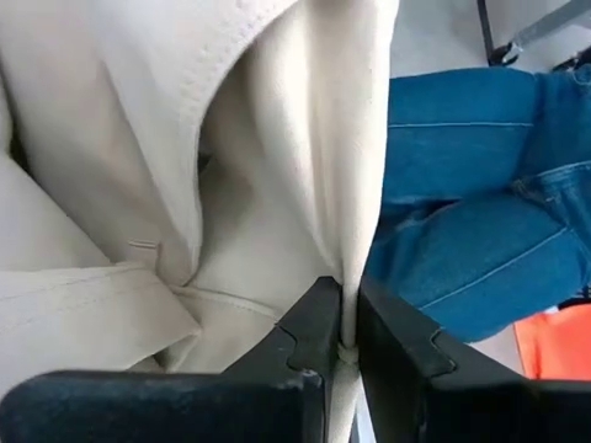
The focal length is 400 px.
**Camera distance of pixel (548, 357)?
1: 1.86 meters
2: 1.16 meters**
1

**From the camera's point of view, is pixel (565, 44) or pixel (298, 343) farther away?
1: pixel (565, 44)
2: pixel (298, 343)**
1

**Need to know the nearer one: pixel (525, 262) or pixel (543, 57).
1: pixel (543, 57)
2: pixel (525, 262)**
2

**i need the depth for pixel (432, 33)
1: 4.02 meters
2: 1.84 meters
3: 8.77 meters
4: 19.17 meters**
2

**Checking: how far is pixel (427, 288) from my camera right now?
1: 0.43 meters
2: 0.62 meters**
2

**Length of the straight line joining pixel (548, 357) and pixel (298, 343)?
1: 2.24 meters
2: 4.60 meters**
1

